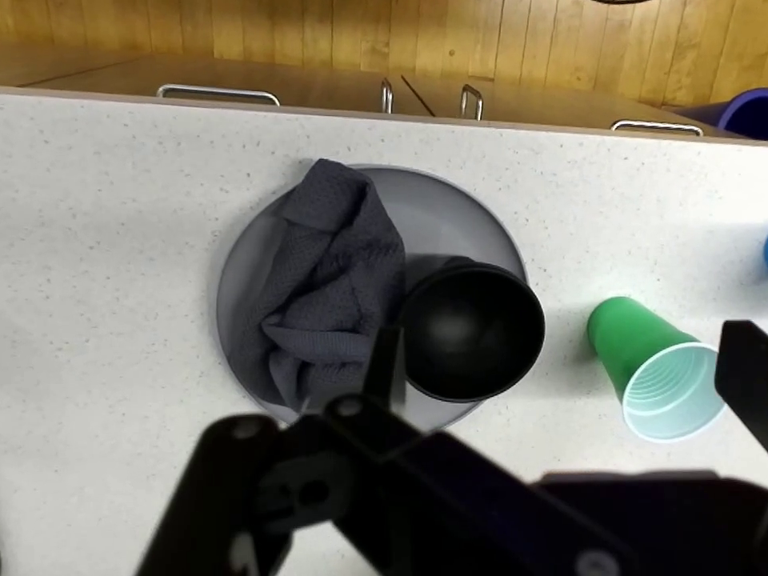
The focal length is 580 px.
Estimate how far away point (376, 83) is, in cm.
102.5
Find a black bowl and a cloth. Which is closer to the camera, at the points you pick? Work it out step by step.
Black bowl: pixel (473, 322), depth ≈ 49.8 cm
Cloth: pixel (330, 297), depth ≈ 44.4 cm
Compare the depths: 44.4 < 49.8
Answer: cloth
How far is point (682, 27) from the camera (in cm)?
131.1
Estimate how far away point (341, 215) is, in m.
0.440
